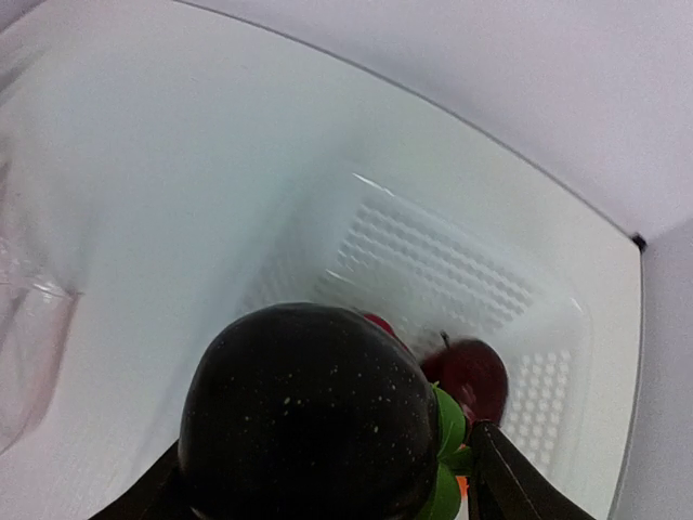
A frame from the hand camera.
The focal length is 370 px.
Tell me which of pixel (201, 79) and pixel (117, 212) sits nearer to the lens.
pixel (117, 212)
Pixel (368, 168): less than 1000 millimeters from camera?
yep
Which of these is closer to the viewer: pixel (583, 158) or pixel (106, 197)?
pixel (106, 197)
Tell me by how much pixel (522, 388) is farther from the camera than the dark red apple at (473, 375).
roughly 70 millimeters
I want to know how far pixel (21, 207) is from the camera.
roughly 283 millimeters
